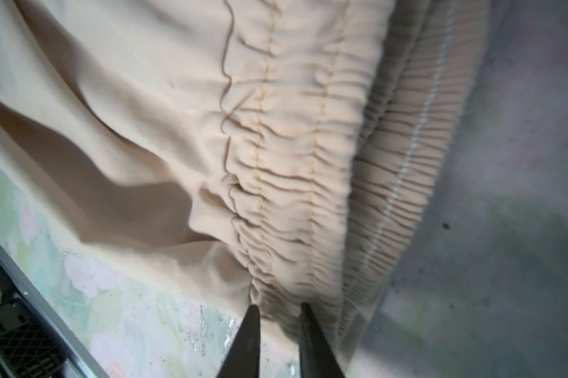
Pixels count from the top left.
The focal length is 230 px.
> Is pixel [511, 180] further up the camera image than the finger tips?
yes
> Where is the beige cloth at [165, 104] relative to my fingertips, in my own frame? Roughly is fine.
2 inches left, 3 inches up, 2 inches forward
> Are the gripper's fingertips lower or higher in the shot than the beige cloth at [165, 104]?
lower
